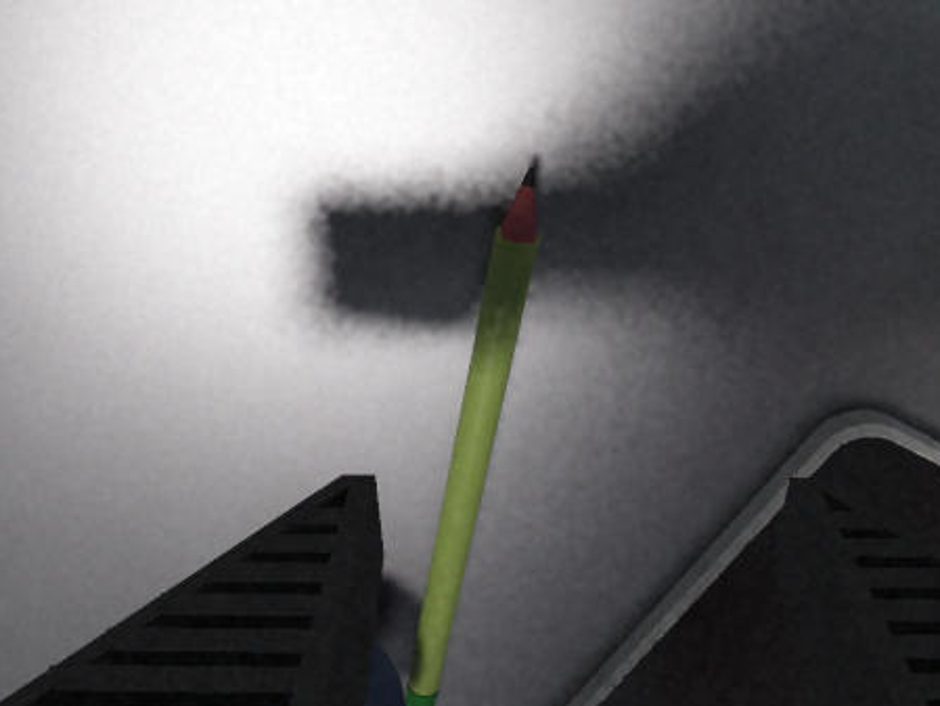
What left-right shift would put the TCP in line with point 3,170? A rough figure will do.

Left 4 in

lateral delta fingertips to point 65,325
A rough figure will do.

Left 4 in

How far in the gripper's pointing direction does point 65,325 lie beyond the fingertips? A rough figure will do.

About 2 in

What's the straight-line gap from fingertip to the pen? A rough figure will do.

About 2 in

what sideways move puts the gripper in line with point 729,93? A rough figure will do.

Right 1 in

